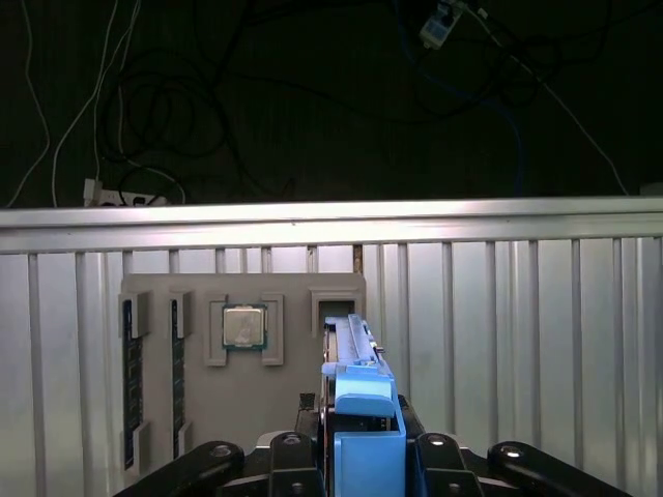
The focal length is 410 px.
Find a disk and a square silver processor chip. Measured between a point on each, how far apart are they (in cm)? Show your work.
Disk: at (352, 352), depth ≈ 17.7 cm
Square silver processor chip: at (244, 328), depth ≈ 33.6 cm
Offset across the image ≈ 8.2 cm
Depth offset = 33.6 − 17.7 = 15.9 cm
Distance = √(offset across the image² + depth offset²) = √(8.2² + 15.9²) = 17.9 cm
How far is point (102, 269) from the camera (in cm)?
35.0
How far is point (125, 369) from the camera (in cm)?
31.9
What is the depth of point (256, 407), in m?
0.35
